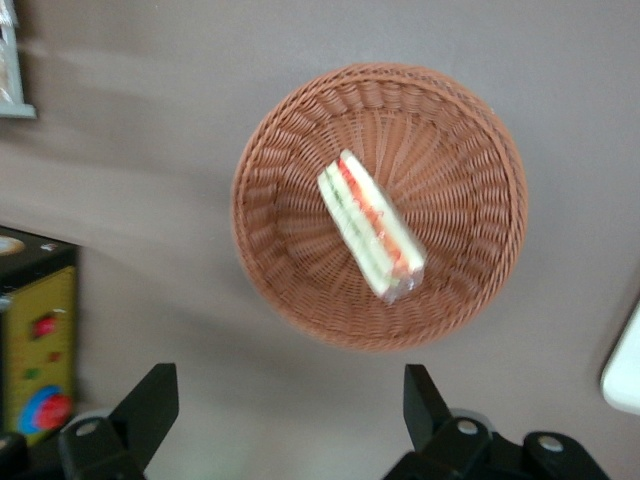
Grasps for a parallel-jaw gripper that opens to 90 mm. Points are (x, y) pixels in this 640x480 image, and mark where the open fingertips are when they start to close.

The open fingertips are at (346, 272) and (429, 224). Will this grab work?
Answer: Yes

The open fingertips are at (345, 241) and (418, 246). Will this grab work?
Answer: No

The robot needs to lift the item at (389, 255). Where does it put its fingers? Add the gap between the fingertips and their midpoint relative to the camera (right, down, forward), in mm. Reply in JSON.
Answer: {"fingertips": [[352, 264], [411, 222]], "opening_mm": 65, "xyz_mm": [53, -1, 348]}

